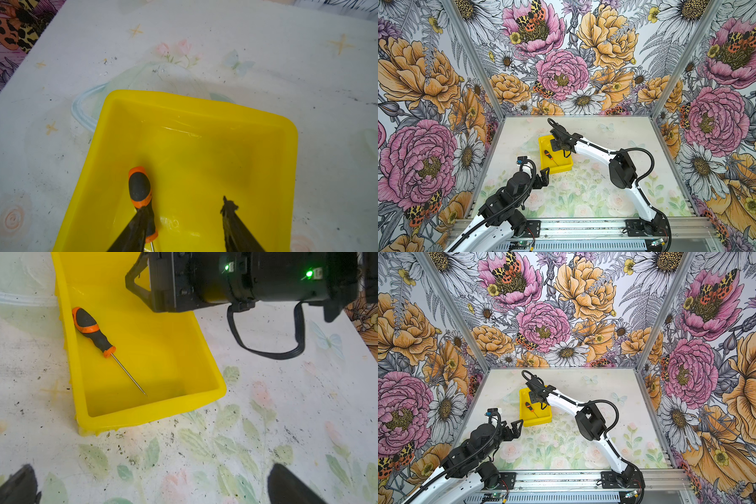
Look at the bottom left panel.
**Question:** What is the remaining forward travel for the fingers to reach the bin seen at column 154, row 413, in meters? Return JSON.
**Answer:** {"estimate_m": 0.126}

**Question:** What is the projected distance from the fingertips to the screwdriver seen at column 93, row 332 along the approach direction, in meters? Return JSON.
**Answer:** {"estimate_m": 0.247}

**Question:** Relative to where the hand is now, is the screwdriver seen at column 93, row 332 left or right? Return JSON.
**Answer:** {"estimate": "left"}

